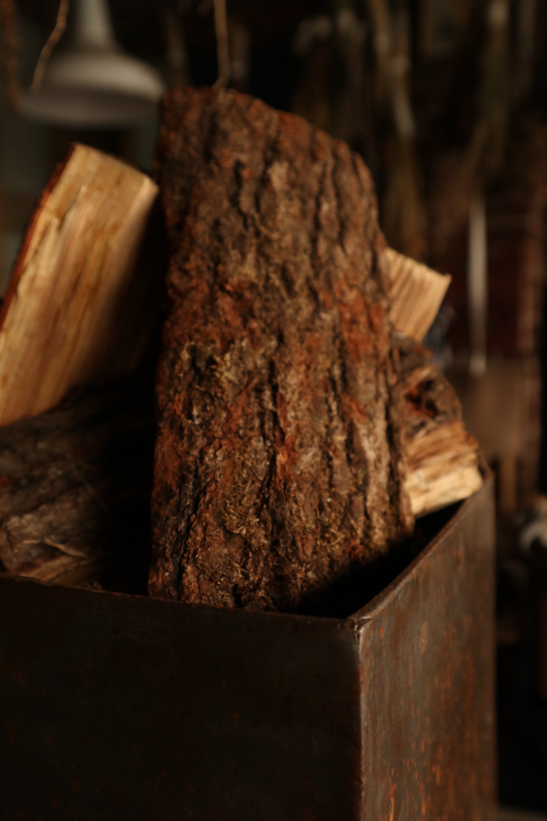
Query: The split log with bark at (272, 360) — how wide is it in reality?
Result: 13.9cm
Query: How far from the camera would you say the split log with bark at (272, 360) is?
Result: 58.9cm
